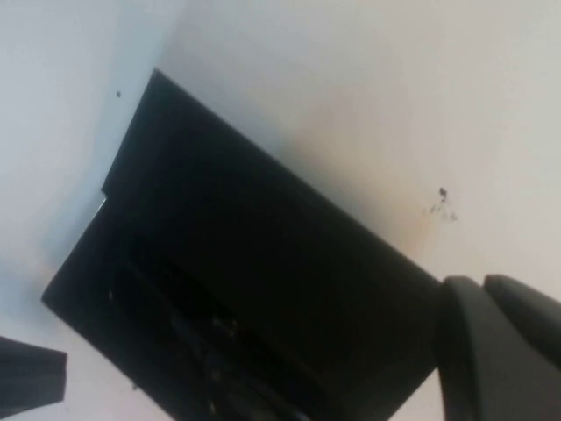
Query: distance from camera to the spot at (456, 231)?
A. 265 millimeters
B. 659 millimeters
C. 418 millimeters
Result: A. 265 millimeters
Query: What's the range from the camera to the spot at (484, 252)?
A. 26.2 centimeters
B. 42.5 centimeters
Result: A. 26.2 centimeters
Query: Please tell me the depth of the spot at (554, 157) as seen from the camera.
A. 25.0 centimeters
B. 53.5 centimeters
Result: A. 25.0 centimeters
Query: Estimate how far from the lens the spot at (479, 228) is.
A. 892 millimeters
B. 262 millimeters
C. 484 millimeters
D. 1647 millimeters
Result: B. 262 millimeters
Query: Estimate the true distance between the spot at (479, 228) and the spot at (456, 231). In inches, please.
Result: 0.4 inches.
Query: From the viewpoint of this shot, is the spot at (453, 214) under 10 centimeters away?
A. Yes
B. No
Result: B. No
